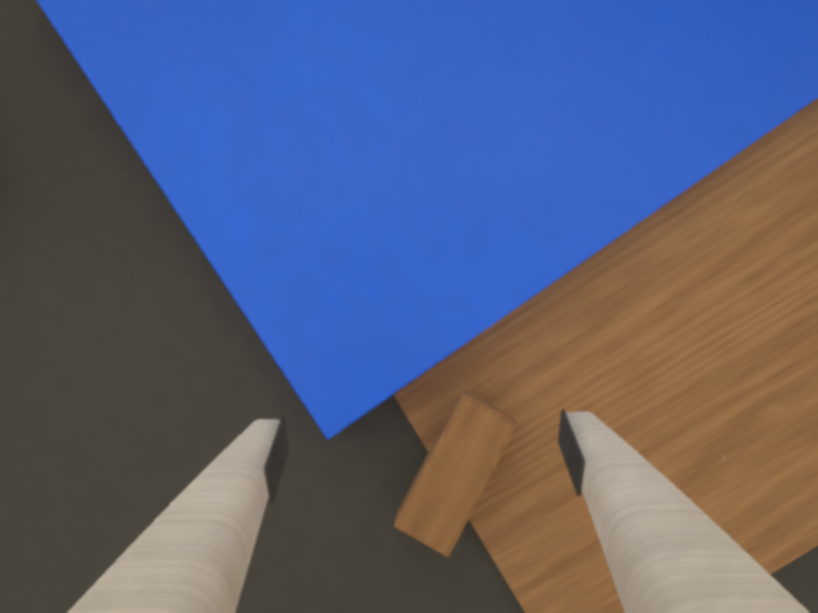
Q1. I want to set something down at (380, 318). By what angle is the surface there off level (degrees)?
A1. 0

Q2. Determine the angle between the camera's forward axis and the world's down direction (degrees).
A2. 6

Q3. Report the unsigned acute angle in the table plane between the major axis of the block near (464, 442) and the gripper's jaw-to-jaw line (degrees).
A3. 60

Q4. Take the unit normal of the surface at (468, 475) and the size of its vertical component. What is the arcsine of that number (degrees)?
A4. 90

